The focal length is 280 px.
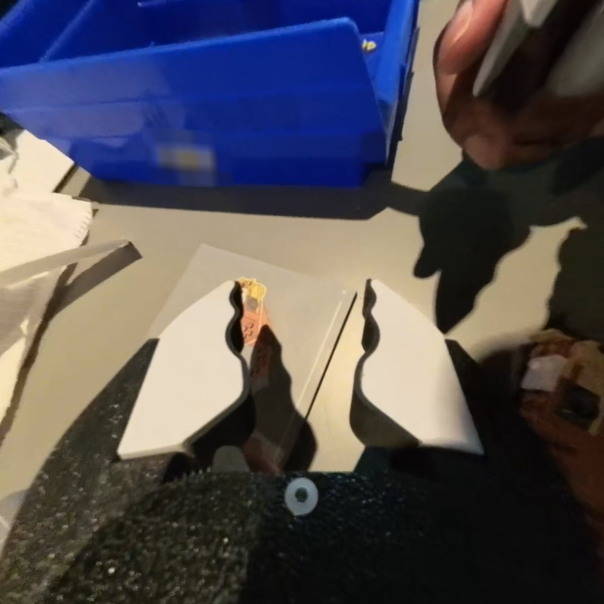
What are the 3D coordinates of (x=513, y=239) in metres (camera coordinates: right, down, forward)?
(0.127, -0.038, 0.167)

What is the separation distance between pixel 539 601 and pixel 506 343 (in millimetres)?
134

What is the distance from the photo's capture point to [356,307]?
0.17 m

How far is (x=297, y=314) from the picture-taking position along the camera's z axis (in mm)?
178

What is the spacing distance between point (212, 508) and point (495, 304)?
168mm

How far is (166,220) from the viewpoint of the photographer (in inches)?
9.63

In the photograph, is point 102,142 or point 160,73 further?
point 102,142

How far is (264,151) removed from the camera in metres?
0.19

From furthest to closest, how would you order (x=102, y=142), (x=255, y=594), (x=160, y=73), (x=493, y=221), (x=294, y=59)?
1. (x=102, y=142)
2. (x=493, y=221)
3. (x=160, y=73)
4. (x=294, y=59)
5. (x=255, y=594)

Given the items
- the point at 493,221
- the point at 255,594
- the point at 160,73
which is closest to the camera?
the point at 255,594

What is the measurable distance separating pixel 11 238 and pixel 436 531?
13.15 inches

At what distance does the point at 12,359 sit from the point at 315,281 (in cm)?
23.2

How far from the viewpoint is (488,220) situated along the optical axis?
0.17 meters

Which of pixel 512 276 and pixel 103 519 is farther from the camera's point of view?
pixel 512 276

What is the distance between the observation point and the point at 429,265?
0.568ft

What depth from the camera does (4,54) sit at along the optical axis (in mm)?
215

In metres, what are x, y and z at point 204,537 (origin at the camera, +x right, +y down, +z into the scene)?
(-0.015, 0.037, 0.044)

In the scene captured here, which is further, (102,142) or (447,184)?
(102,142)

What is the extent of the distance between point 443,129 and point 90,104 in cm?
24.6

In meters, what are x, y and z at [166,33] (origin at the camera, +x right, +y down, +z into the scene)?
(-0.150, -0.299, 0.319)

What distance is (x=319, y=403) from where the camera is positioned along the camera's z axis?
0.16 metres

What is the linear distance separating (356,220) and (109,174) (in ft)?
0.80

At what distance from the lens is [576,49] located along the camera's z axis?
0.354 ft
